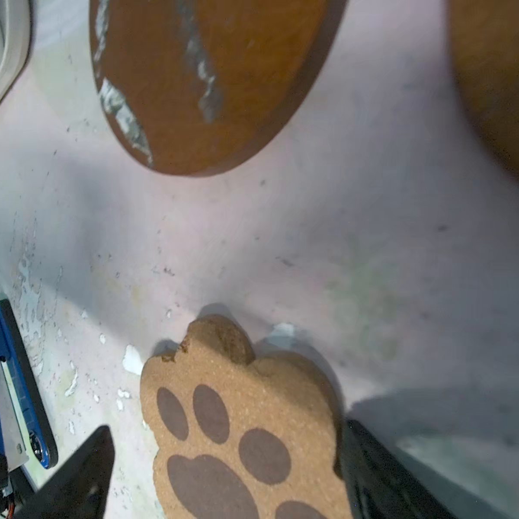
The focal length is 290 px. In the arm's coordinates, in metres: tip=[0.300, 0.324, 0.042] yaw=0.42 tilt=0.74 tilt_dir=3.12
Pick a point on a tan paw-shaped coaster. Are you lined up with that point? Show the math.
Tan paw-shaped coaster: pixel (241, 417)
Where the gripper would land, going straight down: (251, 410)
Offset right in the picture ≈ -0.004 m
Offset up in the picture ≈ -0.005 m
Picture right, in the arm's axes = (cos(yaw), sin(yaw)) = (cos(0.42), sin(0.42)) = (0.913, 0.408)
Picture up, in the arm's axes = (-sin(yaw), cos(yaw)) = (-0.408, 0.913)
Move = offset right × picture right + offset up × picture up = -0.004 × (0.913, 0.408) + (-0.005) × (-0.408, 0.913) = (-0.002, -0.006) m
Goal = tip + move = (0.300, 0.324) + (-0.002, -0.006) = (0.298, 0.318) m
Length of the move = √((-0.002)² + (-0.006)²) = 0.006 m
Lined up (within 0.02 m)? 0.006 < 0.02, so yes
